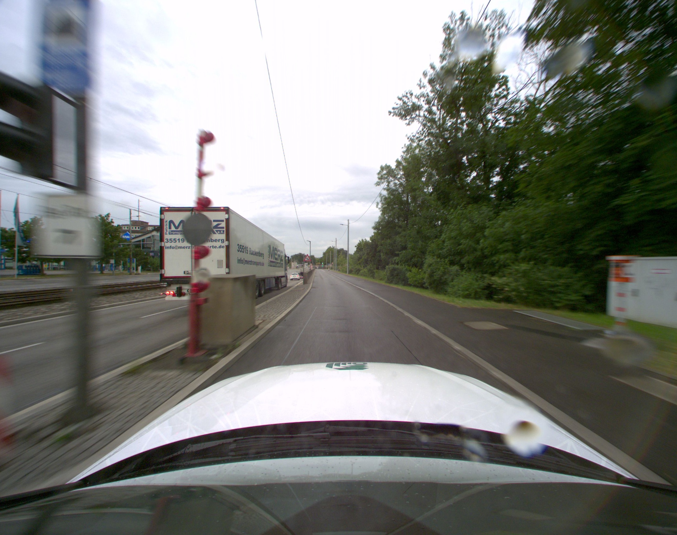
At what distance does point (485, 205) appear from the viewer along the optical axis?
18.3m

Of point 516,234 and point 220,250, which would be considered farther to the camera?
point 516,234

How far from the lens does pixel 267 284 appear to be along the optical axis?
16.8 m

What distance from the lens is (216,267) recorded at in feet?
29.4

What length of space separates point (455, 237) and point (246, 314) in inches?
574

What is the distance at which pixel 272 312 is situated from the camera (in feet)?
28.3

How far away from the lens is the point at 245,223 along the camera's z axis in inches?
480

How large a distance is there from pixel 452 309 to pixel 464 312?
24.8 inches

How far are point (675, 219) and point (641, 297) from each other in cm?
225

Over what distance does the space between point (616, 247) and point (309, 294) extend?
12986mm

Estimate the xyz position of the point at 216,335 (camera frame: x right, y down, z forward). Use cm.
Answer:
(-246, 133, 492)

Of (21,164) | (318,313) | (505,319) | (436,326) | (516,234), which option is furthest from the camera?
(516,234)

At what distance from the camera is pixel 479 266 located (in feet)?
54.5

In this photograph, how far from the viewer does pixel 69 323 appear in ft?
27.7

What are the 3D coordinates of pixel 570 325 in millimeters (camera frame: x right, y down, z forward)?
(5256, 1352, 5870)

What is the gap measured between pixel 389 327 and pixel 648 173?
684 centimetres

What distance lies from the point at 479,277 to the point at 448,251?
318 centimetres

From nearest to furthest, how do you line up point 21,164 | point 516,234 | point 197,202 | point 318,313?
point 21,164, point 197,202, point 318,313, point 516,234

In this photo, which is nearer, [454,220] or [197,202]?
[197,202]

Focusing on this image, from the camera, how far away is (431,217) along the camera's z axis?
1158 inches

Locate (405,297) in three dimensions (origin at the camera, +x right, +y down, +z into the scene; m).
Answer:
(3.05, 1.52, 12.46)

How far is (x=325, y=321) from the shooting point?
298 inches

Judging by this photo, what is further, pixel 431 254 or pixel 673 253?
pixel 431 254
